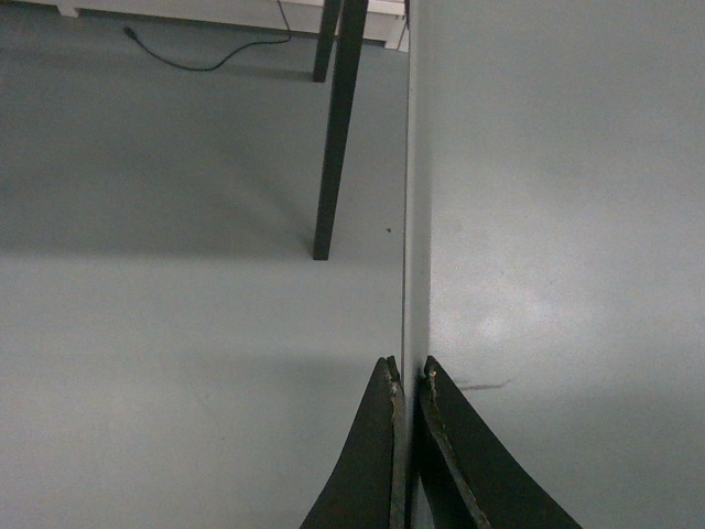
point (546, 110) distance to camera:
12.6 centimeters.
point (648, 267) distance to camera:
12.1 centimeters.
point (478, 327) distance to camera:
10.7 centimeters.
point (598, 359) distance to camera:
11.1 centimeters.
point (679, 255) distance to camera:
12.6 centimeters.
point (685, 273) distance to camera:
12.5 centimeters.
